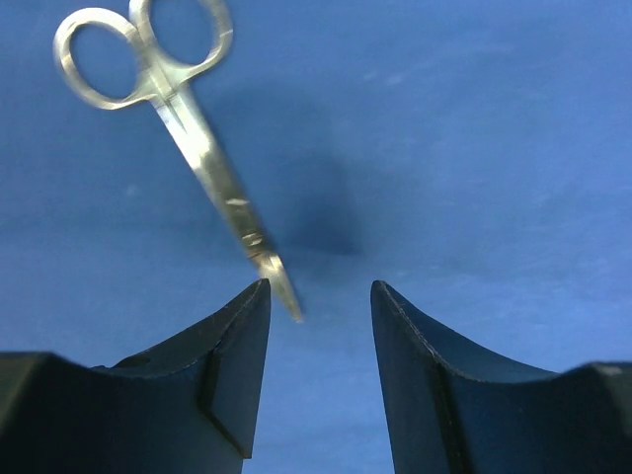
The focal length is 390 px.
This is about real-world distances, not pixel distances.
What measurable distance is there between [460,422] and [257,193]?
0.113 metres

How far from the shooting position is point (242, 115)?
134 millimetres

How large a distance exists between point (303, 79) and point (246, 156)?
0.034 m

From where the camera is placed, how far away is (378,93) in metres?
0.135

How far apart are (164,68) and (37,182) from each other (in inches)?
2.55

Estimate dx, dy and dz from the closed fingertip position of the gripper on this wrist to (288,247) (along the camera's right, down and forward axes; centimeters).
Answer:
(-1.3, -1.6, 1.3)

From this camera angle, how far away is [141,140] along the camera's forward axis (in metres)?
0.135

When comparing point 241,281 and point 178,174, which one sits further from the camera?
point 241,281

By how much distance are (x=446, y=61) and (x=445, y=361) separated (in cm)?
10.5

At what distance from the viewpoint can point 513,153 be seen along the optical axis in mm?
150

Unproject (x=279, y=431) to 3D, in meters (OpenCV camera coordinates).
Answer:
(-0.025, 0.108, 0.222)

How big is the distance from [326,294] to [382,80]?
0.092 metres

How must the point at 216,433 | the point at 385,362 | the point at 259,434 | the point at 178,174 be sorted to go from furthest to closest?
1. the point at 259,434
2. the point at 178,174
3. the point at 385,362
4. the point at 216,433

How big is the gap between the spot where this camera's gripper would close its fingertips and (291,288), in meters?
0.027

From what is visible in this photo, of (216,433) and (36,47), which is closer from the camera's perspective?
(216,433)

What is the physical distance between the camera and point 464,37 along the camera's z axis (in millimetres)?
128

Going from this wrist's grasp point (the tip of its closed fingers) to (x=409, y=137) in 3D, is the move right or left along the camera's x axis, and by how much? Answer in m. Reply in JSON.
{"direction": "right", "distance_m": 0.033}

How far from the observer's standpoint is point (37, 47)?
11.9 cm

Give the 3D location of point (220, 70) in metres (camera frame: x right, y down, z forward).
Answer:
(-0.034, -0.057, 0.127)

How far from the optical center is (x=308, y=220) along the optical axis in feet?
0.515

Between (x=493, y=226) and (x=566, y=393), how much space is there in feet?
0.461

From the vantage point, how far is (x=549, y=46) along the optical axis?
0.434 ft

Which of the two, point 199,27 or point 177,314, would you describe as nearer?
point 199,27

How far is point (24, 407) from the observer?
32 mm

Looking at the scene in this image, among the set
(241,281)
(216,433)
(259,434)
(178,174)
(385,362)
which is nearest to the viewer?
(216,433)

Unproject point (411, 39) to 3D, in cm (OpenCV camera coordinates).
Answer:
(2.9, -6.7, 12.7)

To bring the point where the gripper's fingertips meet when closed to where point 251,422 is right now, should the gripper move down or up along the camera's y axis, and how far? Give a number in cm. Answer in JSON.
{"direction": "down", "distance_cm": 3.4}
